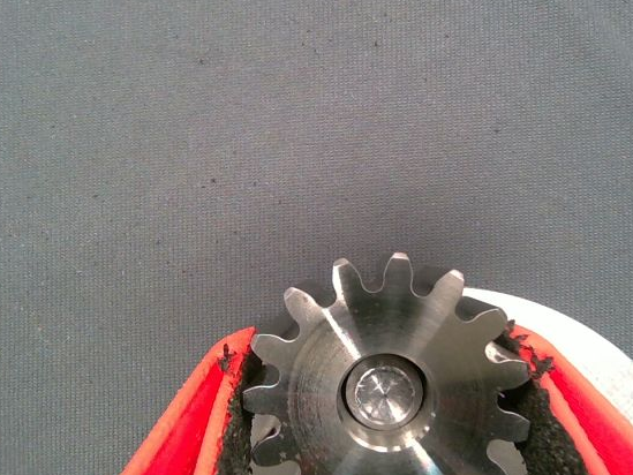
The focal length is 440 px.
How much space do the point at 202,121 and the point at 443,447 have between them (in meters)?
0.096

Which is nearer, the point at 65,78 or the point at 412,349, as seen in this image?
the point at 412,349

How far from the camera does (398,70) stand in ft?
0.381

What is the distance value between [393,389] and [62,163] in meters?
0.105

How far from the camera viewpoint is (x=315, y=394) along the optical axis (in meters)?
0.076

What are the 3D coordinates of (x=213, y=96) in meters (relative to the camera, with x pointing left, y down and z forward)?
(0.027, -0.038, 0.119)

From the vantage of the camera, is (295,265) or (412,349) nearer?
(412,349)

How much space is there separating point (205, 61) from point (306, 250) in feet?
0.189

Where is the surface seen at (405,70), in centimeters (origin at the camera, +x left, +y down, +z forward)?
(-2.4, -4.5, 11.6)

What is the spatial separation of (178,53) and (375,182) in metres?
0.064

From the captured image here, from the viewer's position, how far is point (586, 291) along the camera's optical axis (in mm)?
113

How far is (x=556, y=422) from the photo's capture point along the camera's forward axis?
6.6cm

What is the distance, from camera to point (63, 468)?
4.81 inches

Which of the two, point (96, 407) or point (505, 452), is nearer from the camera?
point (505, 452)

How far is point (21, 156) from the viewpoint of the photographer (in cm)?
12.3

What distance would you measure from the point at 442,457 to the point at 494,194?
68 millimetres

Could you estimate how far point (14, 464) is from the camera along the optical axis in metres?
0.123

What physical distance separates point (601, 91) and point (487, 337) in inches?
3.24

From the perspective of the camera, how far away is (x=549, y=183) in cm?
11.3

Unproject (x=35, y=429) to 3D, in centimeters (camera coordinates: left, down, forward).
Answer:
(7.5, 5.1, 12.3)

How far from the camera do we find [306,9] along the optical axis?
118mm
